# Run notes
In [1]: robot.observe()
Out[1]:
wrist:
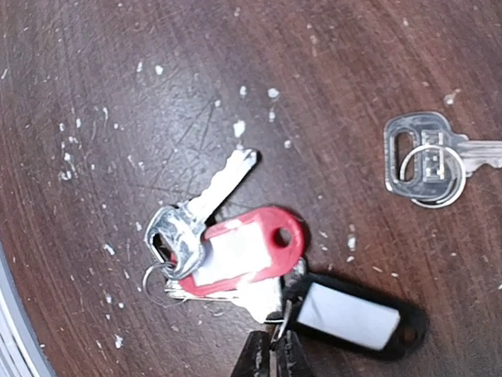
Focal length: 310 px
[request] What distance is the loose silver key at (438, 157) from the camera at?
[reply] 3.0 inches
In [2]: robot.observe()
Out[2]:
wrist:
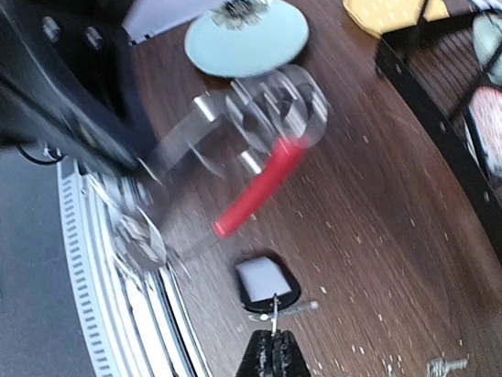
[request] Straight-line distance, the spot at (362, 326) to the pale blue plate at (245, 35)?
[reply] 17.8 inches
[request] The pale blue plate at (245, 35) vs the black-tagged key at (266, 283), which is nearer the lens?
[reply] The black-tagged key
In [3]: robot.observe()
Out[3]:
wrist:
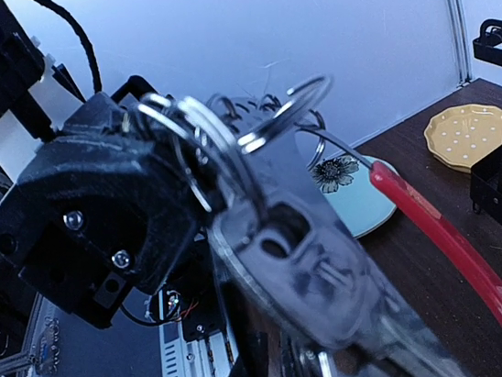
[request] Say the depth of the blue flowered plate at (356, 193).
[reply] 19.6 inches
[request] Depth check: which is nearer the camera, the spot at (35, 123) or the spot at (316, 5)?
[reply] The spot at (35, 123)
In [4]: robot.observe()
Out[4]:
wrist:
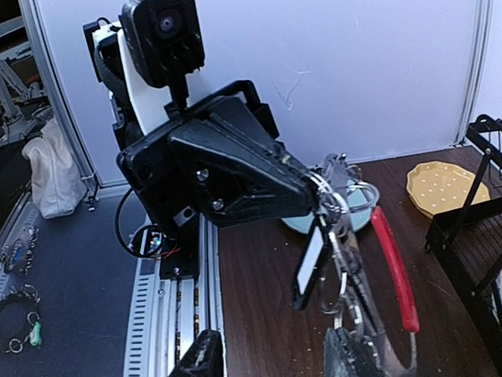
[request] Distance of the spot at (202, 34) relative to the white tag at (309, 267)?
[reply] 22.3 inches
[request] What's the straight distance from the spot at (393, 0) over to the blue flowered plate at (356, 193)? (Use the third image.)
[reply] 16.7 inches
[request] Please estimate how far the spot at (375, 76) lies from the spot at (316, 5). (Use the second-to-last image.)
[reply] 8.1 inches
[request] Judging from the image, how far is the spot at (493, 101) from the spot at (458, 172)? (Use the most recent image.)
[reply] 9.2 inches
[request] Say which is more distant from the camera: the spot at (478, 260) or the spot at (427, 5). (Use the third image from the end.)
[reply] The spot at (478, 260)
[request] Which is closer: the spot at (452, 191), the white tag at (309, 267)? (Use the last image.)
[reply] The white tag at (309, 267)
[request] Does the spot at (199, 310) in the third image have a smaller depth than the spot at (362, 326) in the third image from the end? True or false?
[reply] False
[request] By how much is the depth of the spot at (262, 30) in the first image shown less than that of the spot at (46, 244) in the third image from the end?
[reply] 12.1 inches
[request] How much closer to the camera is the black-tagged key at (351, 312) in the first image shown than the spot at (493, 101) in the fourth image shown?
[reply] 20.2 inches
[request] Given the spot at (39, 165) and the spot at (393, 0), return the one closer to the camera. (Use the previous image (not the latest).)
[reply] The spot at (39, 165)
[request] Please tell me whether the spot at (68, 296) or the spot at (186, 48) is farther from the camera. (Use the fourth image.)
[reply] The spot at (68, 296)
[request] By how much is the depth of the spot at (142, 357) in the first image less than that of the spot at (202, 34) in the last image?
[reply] 17.4 inches
